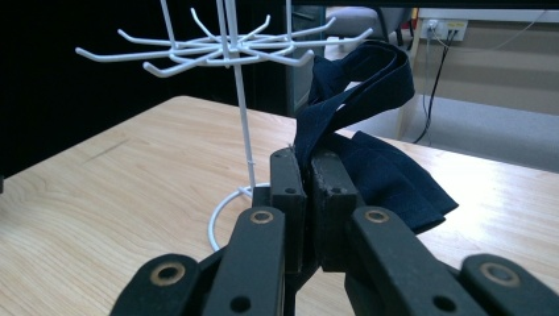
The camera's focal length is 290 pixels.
The z-distance from the camera to the spot at pixel x=417, y=220 is 0.095 m.
Measured point to point, the spot at pixel x=417, y=220 and the spot at pixel x=392, y=15 are 3.566 m apart.
Seen from the camera, of the spot at pixel x=392, y=15 and the spot at pixel x=518, y=100 the further one is the spot at pixel x=392, y=15.
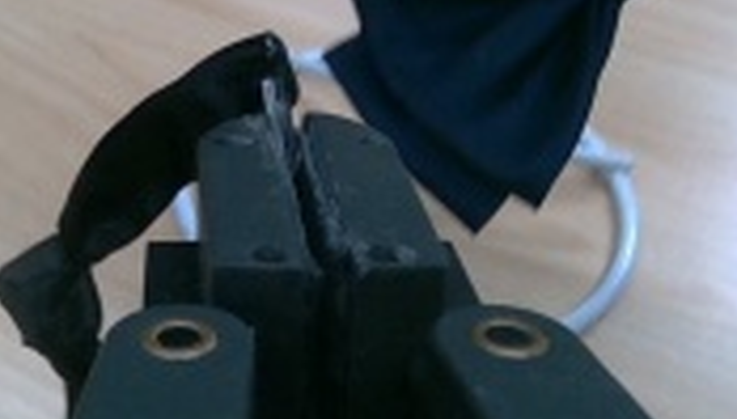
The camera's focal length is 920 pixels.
The z-distance from the camera to the spot at pixel x=726, y=239 is 0.286 m.
Measured point to point, the spot at pixel x=387, y=90 and the spot at pixel x=184, y=10 are 0.172 m apart.
Seen from the camera, of the spot at pixel x=620, y=336 and the spot at pixel x=184, y=10 the further one is the spot at pixel x=184, y=10.
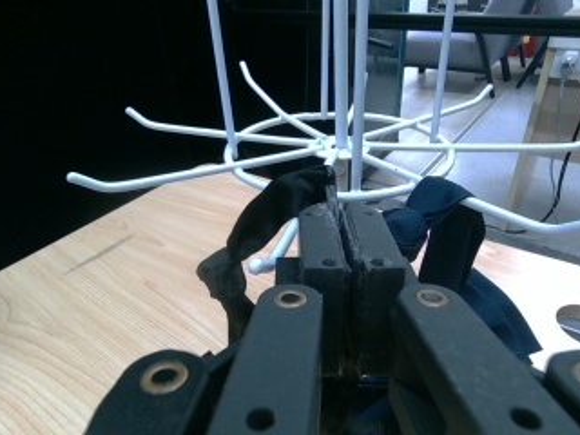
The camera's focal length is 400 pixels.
The z-distance from the camera to the dark cloth near x=452, y=245 is 0.146 m.
Measured point to point, the dark cloth near x=452, y=245 and the spot at pixel x=443, y=301 are 0.084 m apart.
Seen from the camera, of the spot at pixel x=559, y=267 and the spot at pixel x=287, y=312 the further one is the spot at pixel x=559, y=267.
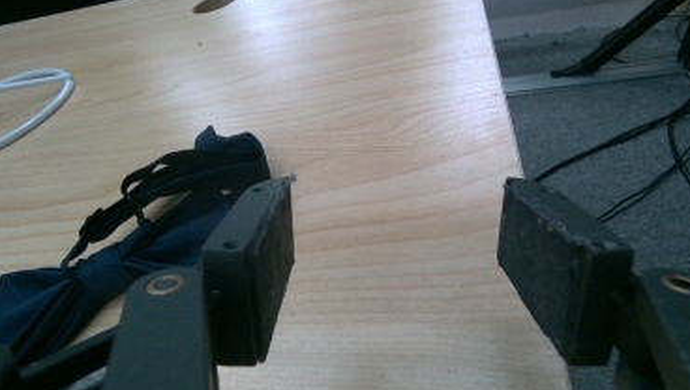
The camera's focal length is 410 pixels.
The z-distance from the camera to the spot at pixel x=47, y=250 is 0.204 m.
Measured point to point, the spot at pixel x=644, y=132 and the spot at pixel x=105, y=137 are 1.263 m apart.
Seen from the camera, of the spot at pixel x=644, y=132 and the spot at pixel x=580, y=332 the further one is the spot at pixel x=644, y=132.
